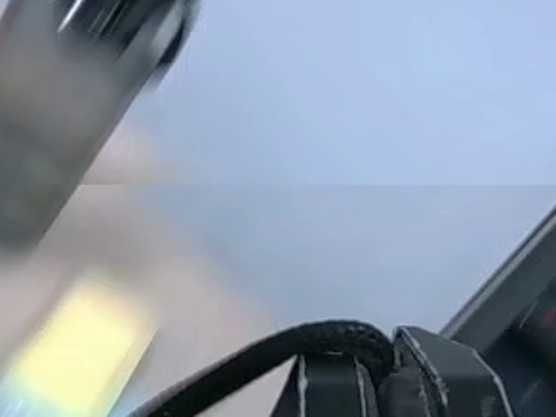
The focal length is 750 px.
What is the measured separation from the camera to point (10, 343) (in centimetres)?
37.8

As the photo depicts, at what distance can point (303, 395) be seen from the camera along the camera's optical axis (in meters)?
0.077

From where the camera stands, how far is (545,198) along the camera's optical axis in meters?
0.802

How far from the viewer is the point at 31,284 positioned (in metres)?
0.428

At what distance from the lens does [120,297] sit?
1.485 ft

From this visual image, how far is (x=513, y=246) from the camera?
80.6 centimetres

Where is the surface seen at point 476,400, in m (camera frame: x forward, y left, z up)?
(0.074, -0.020, -0.019)

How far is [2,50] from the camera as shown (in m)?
0.430

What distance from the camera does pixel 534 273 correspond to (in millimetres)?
820

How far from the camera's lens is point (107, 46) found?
41.2 cm
